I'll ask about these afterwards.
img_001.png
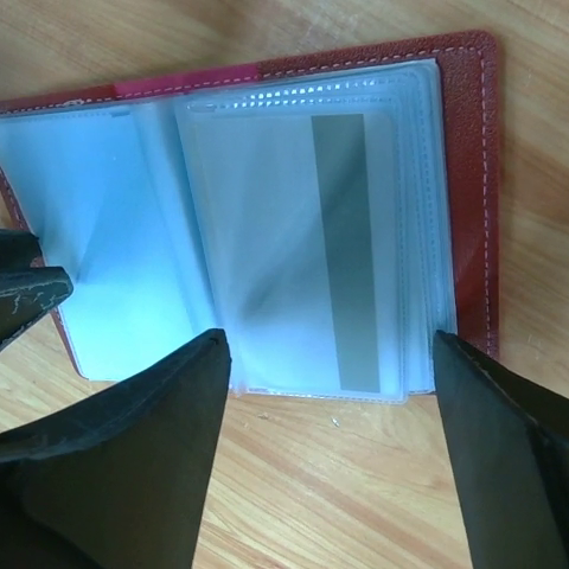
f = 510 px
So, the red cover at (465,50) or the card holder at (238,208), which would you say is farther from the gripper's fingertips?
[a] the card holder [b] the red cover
b
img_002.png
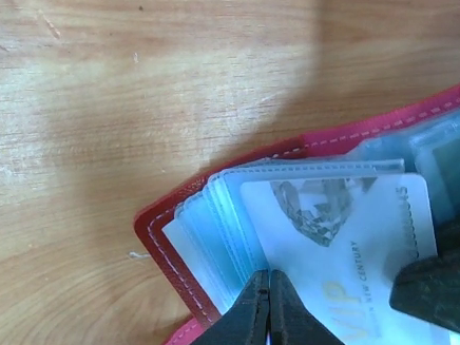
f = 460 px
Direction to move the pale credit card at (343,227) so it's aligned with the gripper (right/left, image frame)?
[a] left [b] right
a
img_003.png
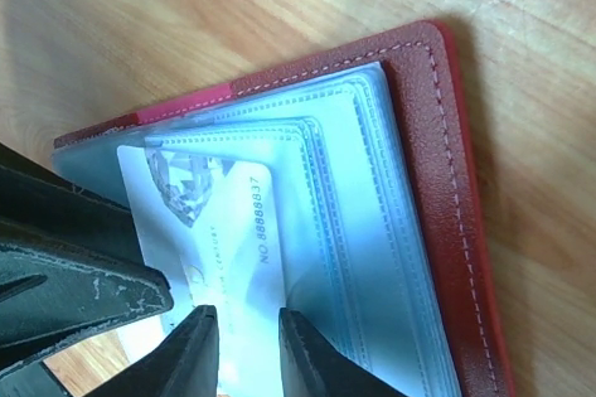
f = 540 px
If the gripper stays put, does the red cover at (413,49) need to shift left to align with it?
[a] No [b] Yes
b
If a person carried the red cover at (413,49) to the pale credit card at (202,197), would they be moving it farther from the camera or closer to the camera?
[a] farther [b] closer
a
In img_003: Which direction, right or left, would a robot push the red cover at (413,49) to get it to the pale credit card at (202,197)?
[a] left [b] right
a
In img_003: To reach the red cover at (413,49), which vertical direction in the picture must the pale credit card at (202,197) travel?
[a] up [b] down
a
